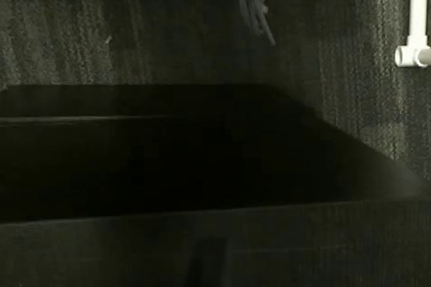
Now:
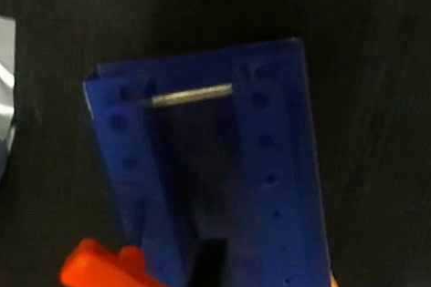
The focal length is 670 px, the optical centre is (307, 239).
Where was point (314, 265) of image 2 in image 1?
out of view
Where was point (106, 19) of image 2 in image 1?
out of view
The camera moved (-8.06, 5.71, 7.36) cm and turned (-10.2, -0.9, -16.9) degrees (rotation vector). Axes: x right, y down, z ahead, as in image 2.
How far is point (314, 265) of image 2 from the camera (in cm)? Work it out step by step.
Match in image 1: out of view, so can't triangulate
Depth ~ 41.6 cm
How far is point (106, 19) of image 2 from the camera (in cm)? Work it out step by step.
Match in image 1: out of view, so can't triangulate
Depth ~ 41.6 cm
